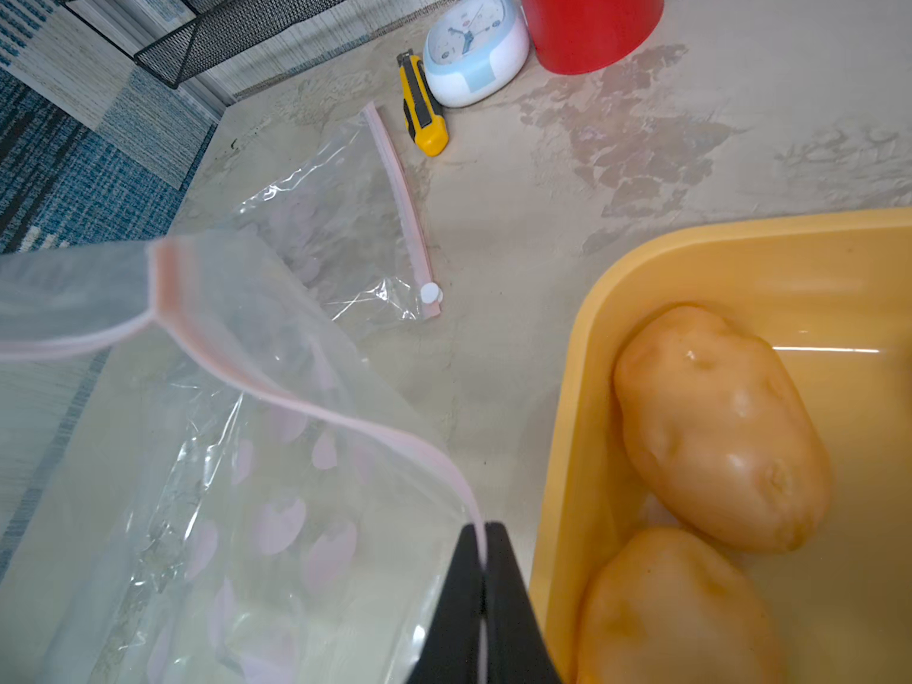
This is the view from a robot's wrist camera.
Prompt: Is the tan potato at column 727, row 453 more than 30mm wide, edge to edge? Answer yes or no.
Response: yes

